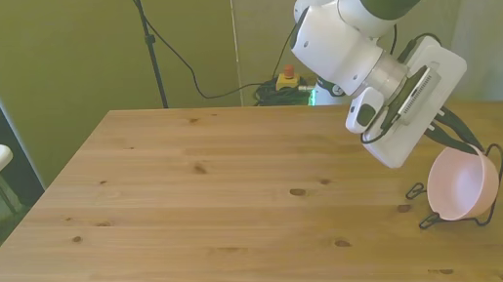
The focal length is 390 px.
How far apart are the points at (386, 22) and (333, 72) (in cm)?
10.4
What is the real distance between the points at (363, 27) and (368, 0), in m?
0.05
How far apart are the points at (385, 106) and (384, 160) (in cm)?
8.1
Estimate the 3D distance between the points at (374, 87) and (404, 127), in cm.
8.1
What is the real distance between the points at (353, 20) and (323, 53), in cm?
7.5
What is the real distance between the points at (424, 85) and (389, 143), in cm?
10.3
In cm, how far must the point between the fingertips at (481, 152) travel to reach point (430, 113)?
10.8
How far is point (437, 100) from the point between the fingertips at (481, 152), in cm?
11.3
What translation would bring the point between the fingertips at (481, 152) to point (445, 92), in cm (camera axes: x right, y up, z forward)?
-6.4, 9.2, -2.1
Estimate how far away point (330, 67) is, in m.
0.57
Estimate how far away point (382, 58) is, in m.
0.56
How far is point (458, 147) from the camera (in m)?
0.59
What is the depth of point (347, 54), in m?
0.56
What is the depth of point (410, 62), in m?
0.59
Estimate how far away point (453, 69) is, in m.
0.58
